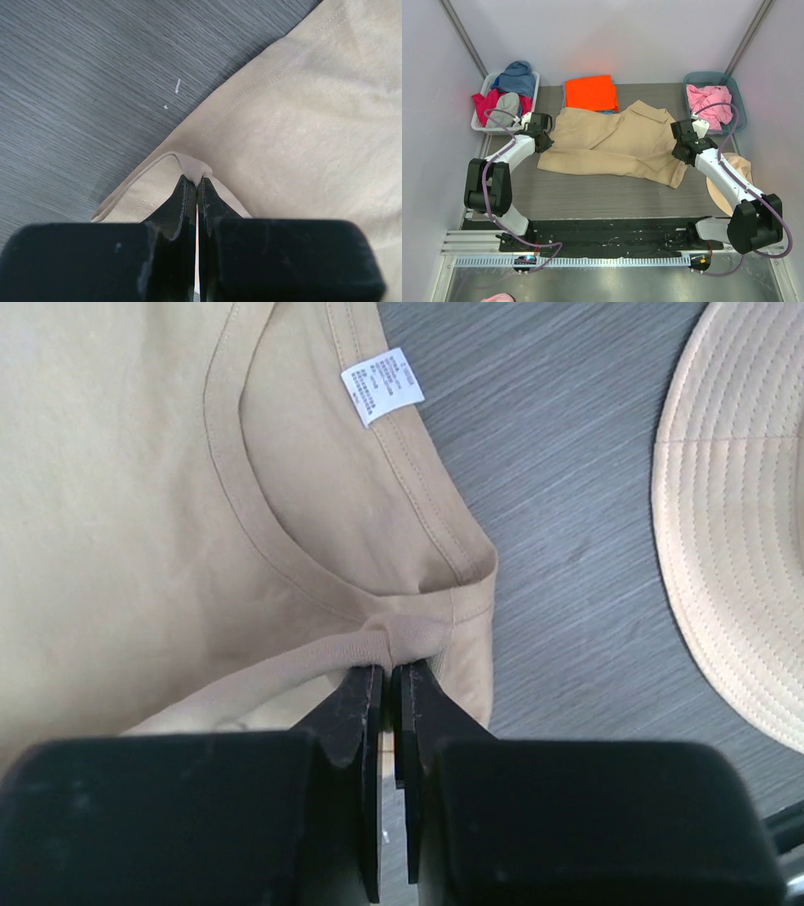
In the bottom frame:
### Camera-to-white care label at 381,386 range, in mm?
around 235 millimetres

### Width across the white care label at 381,386, please. Answer in mm.
around 32 millimetres

